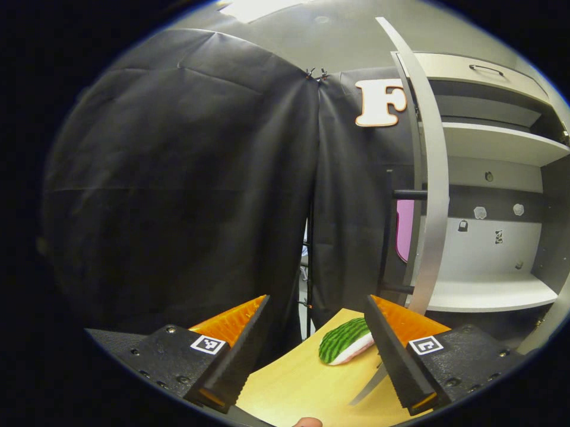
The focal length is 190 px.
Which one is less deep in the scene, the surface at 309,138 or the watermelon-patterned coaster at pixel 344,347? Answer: The watermelon-patterned coaster at pixel 344,347
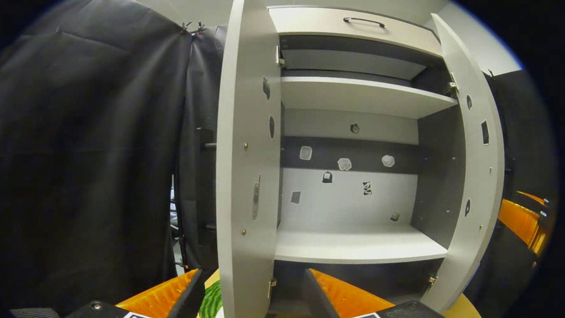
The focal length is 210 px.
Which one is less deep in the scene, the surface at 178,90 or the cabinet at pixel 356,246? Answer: The cabinet at pixel 356,246
